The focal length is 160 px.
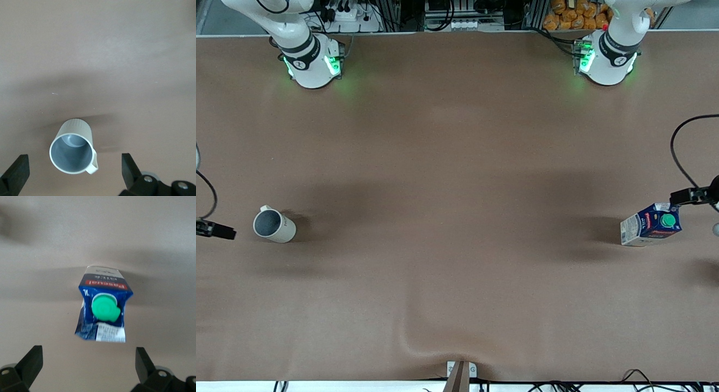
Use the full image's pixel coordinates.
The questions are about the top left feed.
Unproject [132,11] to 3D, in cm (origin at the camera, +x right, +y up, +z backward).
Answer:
(7.2, 17.9, -33.3)

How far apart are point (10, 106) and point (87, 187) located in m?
0.29

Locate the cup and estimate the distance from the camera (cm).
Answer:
[73,151], 36.7 cm

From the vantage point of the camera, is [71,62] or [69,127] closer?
[69,127]

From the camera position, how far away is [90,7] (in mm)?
326

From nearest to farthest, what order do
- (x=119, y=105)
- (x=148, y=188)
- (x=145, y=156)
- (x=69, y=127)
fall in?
(x=148, y=188), (x=69, y=127), (x=119, y=105), (x=145, y=156)

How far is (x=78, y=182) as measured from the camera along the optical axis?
16.19 inches

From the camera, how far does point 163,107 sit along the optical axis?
0.38 meters

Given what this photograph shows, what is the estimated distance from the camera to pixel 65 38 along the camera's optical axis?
336 mm

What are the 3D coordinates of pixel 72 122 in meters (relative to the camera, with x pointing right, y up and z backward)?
(-0.056, -0.054, -0.348)

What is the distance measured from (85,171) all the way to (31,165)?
0.14m

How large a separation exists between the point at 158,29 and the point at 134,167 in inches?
12.29

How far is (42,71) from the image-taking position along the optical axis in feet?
1.14

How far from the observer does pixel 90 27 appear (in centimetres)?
33.4

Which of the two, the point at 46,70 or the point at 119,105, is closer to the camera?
the point at 46,70

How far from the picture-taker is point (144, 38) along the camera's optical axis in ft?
1.13

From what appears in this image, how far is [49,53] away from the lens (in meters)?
0.34

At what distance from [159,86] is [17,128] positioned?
1.154 ft
